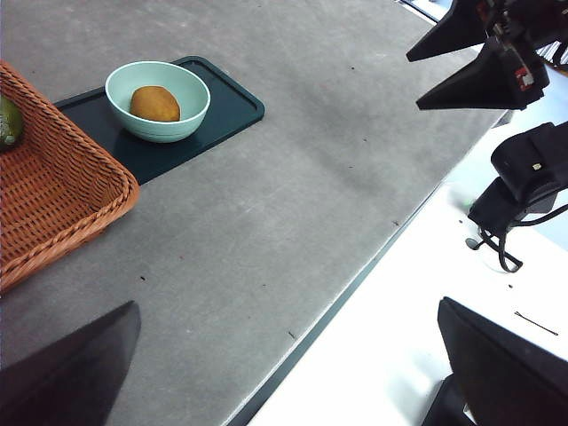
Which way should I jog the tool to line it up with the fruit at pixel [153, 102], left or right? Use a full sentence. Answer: The lateral correction needed for the fruit at pixel [153, 102] is to the left.
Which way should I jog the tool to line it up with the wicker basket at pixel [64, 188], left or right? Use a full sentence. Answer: The lateral correction needed for the wicker basket at pixel [64, 188] is to the left.
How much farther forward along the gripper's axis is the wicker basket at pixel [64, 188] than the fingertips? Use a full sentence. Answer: The remaining forward travel before the fingers are even with the wicker basket at pixel [64, 188] is 30.4 centimetres.
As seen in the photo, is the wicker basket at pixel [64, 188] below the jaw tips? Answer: No.
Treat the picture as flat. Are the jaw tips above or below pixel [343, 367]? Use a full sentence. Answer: The jaw tips appear above pixel [343, 367] in the picture.
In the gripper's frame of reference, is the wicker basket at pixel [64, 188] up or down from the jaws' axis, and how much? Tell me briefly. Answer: Go 5.4 centimetres down.
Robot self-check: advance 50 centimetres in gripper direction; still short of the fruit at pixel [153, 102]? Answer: No
